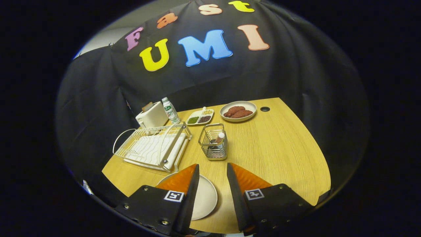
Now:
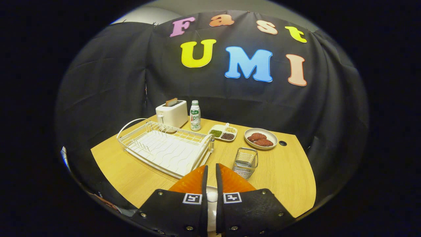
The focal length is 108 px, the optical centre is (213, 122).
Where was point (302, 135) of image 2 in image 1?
[289, 95]
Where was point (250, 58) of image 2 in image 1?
[202, 41]
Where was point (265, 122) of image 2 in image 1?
[242, 94]
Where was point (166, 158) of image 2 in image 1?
[154, 155]
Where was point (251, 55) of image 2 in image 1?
[203, 39]
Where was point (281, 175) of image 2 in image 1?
[267, 145]
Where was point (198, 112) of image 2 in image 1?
[170, 106]
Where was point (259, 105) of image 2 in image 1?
[230, 81]
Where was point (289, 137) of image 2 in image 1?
[272, 101]
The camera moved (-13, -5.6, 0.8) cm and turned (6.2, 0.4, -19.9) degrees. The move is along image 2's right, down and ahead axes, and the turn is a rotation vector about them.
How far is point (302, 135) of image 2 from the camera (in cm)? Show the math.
Same point in image 1: (289, 95)
Lens distortion: too large to triangulate
Depth ≈ 69.5 cm
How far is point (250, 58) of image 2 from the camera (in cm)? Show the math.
Same point in image 1: (202, 41)
Lens distortion: too large to triangulate
Depth ≈ 61.3 cm
